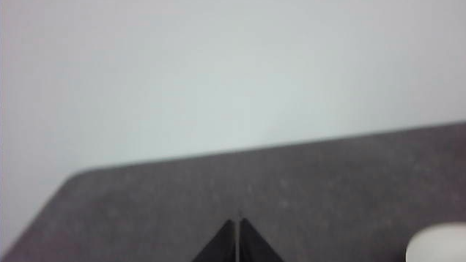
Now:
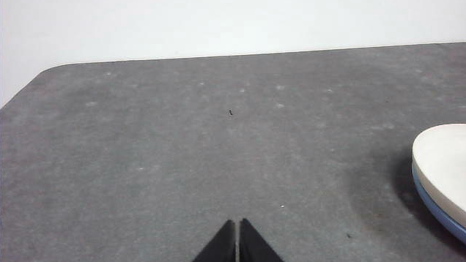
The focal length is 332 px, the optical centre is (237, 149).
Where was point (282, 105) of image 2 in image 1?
[287, 203]
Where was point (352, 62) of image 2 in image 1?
[348, 153]
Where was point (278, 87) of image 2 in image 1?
[282, 184]
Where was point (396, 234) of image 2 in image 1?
out of view
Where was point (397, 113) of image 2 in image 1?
[394, 208]
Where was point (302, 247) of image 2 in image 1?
out of view
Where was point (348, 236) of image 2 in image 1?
out of view
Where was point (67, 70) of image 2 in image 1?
[90, 176]
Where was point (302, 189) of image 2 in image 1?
out of view
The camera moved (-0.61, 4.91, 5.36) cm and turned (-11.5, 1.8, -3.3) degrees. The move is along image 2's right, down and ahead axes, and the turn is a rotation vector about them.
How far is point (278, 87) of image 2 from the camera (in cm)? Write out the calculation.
Same point in image 1: (282, 184)
Lens distortion: small
With the camera's turn undone = (282, 184) rotated by (11.5, -1.8, 3.3) degrees = (271, 119)
Parallax in y = 119 - 87 = 32 px
Pixels from centre = 119 - 149 = -30 px
Depth = (focal length × move down - pixels from centre × move ahead) / parallax = (332 × 4.91 - (-30) × 5.36) / 32 = (1630.12 - (-160.8)) / 32 = 1790.92 / 32 = 56.0 cm
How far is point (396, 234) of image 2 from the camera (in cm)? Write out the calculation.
Same point in image 1: out of view, so can't triangulate
Estimated depth ≈ 27.9 cm
